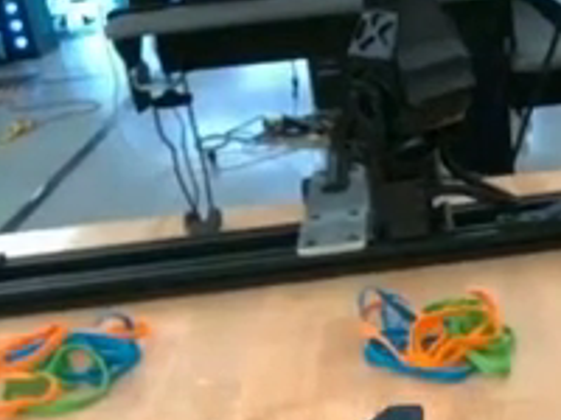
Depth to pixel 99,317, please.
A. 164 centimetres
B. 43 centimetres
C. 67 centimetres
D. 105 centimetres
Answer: C
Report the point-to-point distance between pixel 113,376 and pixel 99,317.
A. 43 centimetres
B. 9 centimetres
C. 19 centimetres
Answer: B
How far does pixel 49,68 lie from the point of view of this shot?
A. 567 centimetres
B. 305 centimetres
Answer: A
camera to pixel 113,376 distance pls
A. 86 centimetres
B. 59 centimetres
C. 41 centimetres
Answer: B
